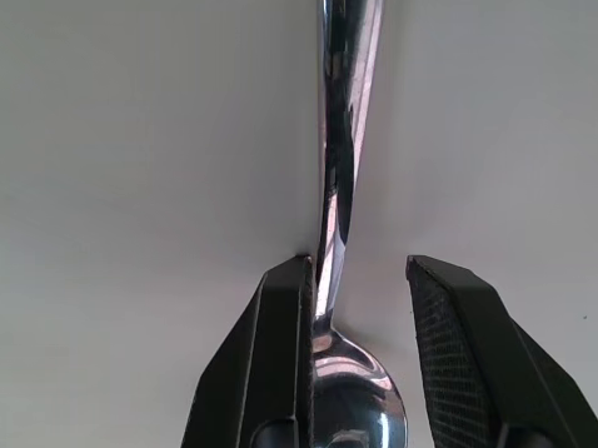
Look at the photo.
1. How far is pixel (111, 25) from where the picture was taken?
Roughly 2.9 inches.
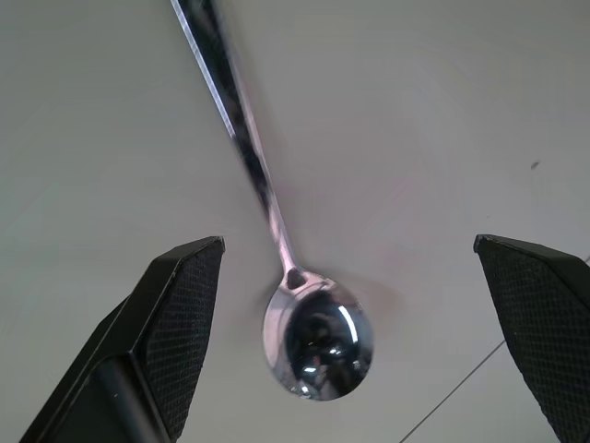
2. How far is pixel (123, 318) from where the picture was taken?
Roughly 2.4 inches.
